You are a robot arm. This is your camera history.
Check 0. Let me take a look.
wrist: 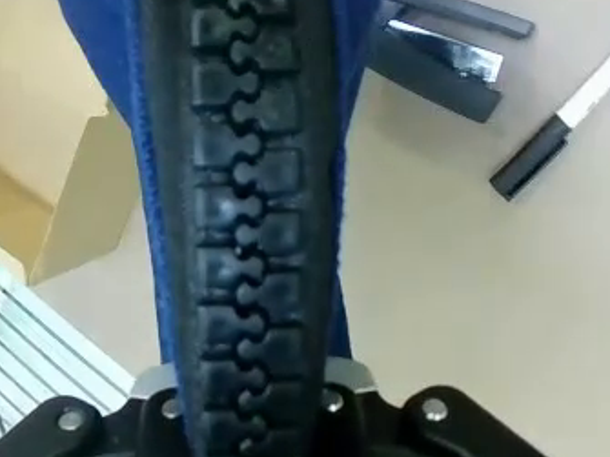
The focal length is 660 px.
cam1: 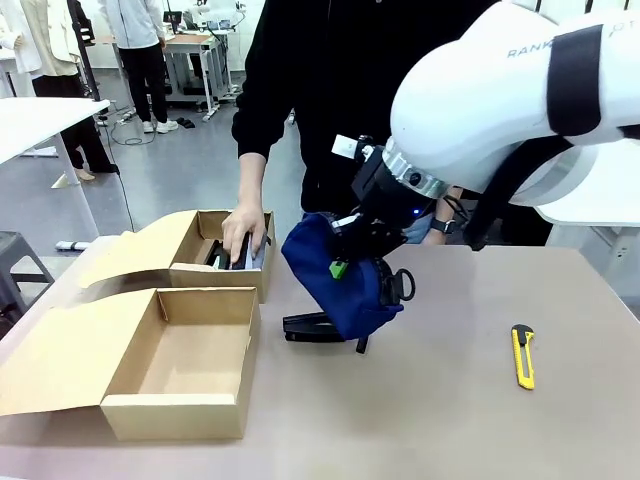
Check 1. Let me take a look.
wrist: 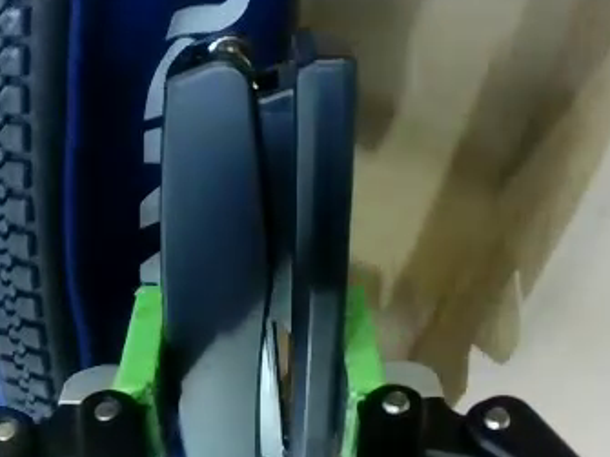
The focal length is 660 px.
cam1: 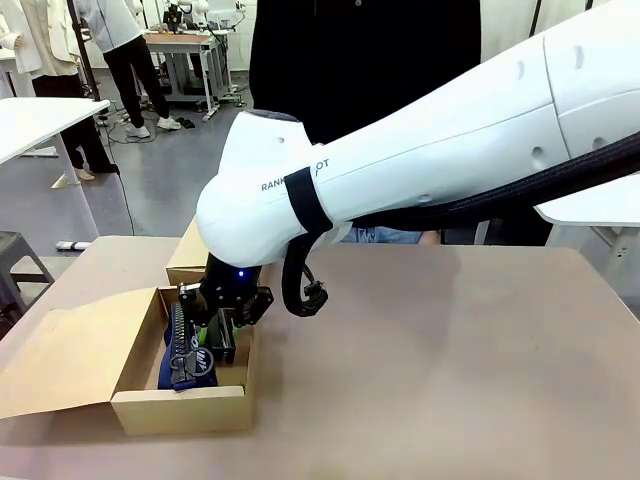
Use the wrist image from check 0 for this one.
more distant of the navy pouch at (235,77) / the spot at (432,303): The spot at (432,303)
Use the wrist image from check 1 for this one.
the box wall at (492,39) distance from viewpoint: 195 mm
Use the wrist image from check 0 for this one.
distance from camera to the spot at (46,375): 635 mm
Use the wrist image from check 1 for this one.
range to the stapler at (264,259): 122 mm
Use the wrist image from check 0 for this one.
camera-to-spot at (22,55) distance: 405 mm
